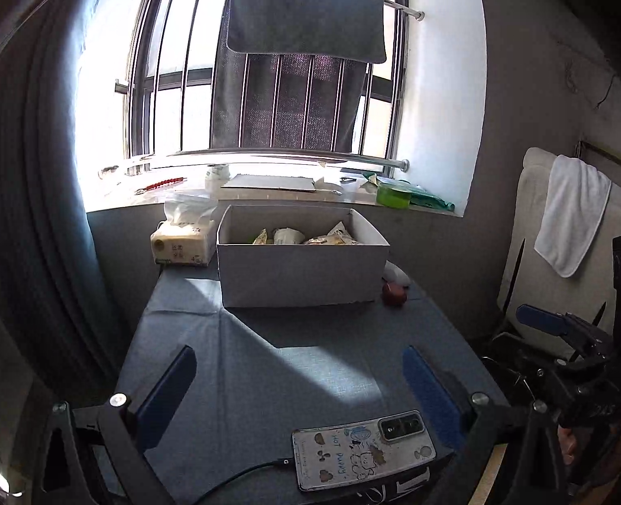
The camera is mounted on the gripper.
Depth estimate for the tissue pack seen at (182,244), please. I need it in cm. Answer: Somewhere near 47.6 cm.
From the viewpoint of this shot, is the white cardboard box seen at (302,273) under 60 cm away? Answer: Yep.
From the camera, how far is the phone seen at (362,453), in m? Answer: Roughly 0.195 m.
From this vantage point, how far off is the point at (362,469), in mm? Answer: It's roughly 178 mm from the lens.
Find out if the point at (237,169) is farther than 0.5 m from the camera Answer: Yep.
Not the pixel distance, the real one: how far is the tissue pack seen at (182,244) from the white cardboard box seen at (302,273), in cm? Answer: 27.1 cm or so.
